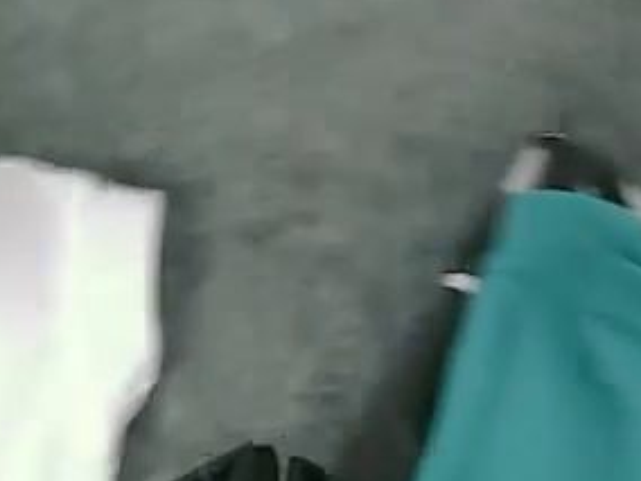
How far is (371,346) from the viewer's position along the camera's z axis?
0.306 meters

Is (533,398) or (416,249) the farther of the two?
(416,249)

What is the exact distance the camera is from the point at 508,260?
28.3 centimetres

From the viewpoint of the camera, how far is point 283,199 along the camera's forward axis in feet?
1.005

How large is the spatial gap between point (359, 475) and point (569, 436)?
64 mm

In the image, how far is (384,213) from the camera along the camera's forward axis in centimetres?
31.1

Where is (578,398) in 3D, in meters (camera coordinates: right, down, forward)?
(0.071, 0.043, 0.275)

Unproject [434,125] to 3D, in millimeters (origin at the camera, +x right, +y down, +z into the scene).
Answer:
(35, -35, 316)

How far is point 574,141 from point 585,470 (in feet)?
0.351

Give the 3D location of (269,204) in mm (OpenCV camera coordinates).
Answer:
(-15, -11, 306)

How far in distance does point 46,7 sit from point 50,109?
0.096ft

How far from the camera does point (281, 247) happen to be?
0.305 metres

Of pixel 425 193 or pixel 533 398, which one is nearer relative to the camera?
pixel 533 398

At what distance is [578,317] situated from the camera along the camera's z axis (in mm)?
276

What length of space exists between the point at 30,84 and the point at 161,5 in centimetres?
4.4

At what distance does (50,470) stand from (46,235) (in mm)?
67

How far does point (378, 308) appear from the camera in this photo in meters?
0.308

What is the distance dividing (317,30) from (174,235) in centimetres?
7.6

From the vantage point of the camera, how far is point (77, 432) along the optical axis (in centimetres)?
29.1

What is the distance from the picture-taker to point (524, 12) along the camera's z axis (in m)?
0.324

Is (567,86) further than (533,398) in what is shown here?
Yes
